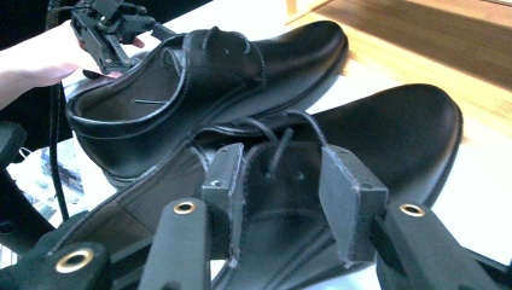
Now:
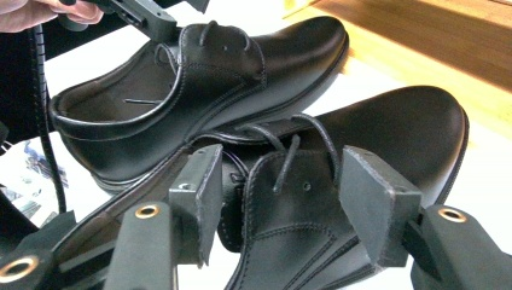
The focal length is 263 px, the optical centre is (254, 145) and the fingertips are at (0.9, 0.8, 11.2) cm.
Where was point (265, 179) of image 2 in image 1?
[259, 166]
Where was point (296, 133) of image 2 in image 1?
[289, 126]
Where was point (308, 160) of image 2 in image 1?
[300, 150]
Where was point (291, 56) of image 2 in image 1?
[291, 58]
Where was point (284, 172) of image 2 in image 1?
[276, 160]
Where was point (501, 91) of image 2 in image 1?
[499, 89]
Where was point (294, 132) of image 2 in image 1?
[287, 125]
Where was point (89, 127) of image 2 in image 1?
[102, 126]
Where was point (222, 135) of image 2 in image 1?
[221, 128]
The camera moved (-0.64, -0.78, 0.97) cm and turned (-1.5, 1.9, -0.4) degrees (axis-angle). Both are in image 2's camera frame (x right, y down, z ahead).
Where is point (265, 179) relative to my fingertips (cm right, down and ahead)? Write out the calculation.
Match in image 1: (259, 166)
Lens distortion: small
With the camera's turn undone = (259, 166) rotated by (1.5, -1.9, 0.4) degrees = (250, 159)
Disparity in y = 159 - 179 = -20 px
Pixels from centre = 159 - 145 = 14 px
Depth = (focal length * move down - pixels from centre * move ahead) / disparity = (263 * (-0.78) - 14 * 0.97) / (-20) = (-205.14 - 13.58) / (-20) = -218.72 / (-20) = 10.9 cm
Right of the camera = (x - centre x) * depth / focal length = (265 - 254) * 10.9 / 263 = 0.5 cm
Down from the camera = (y - centre y) * depth / focal length = (179 - 145) * 10.9 / 263 = 1.4 cm
From the fingertips = (right, down, depth) - fingertips = (0.5, 1.4, 10.9) - (0.9, 0.8, 11.2) = (-0.4, 0.6, -0.3) cm
Between the fingers? yes
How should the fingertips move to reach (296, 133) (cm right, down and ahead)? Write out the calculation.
Match in image 1: (289, 126)
Lens distortion: small
With the camera's turn undone = (289, 126) rotated by (1.5, -1.9, 0.4) degrees = (280, 119)
Disparity in x = 280 - 296 = -16 px
Pixels from centre = 280 - 254 = 26 px
Depth = (focal length * move right - pixels from centre * move ahead) / disparity = (263 * (-0.64) - 26 * 0.97) / (-16) = (-168.32 - 25.22) / (-16) = -193.54 / (-16) = 12.1 cm
Right of the camera = (x - centre x) * depth / focal length = (296 - 254) * 12.1 / 263 = 1.9 cm
Down from the camera = (y - centre y) * depth / focal length = (133 - 145) * 12.1 / 263 = -0.6 cm
From the fingertips = (right, down, depth) - fingertips = (1.9, -0.6, 12.1) - (0.9, 0.8, 11.2) = (1.0, -1.4, 0.9) cm
Between the fingers? maybe
